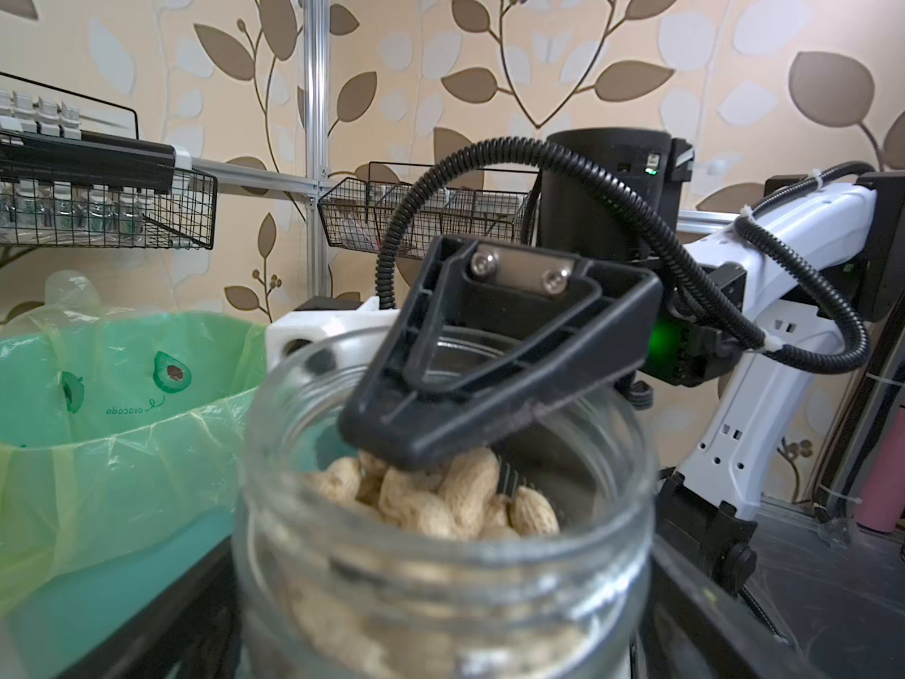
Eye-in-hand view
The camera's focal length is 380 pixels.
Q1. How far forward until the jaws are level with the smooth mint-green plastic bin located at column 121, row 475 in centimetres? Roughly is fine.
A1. 8 cm

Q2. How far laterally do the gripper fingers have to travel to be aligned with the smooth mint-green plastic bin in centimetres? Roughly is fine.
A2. 17 cm left

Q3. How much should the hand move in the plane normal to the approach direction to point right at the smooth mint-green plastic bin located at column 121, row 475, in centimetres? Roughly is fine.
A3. 17 cm left, then 6 cm down

